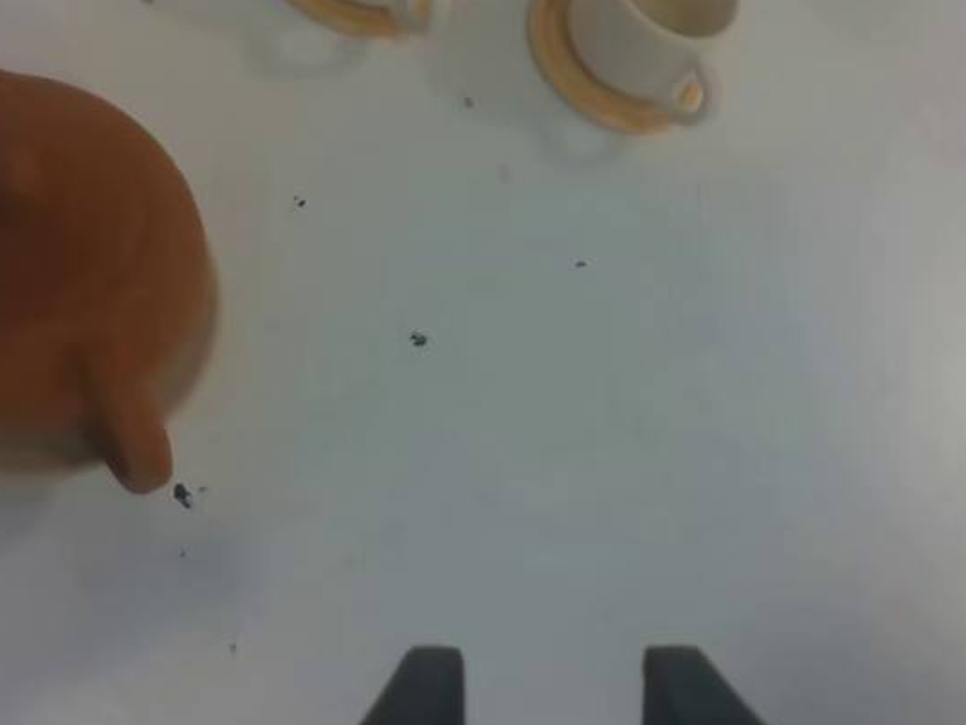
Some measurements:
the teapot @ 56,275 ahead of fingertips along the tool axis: 13.7 centimetres
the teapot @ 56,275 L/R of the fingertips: Left
